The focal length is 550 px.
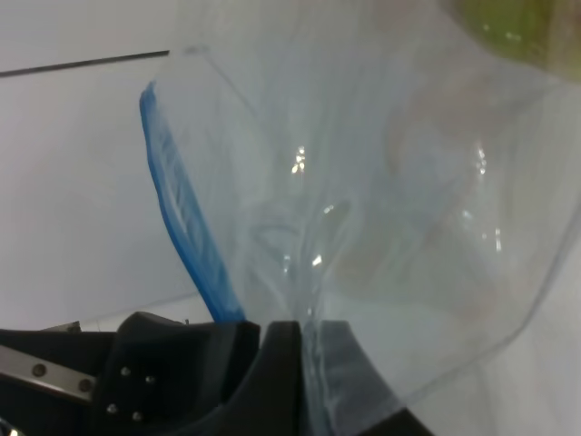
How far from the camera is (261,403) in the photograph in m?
0.084

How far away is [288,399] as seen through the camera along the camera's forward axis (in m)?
0.086

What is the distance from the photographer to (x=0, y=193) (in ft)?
1.795

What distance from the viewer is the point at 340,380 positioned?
0.302ft

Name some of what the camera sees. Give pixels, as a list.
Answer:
- bag (390, 201)
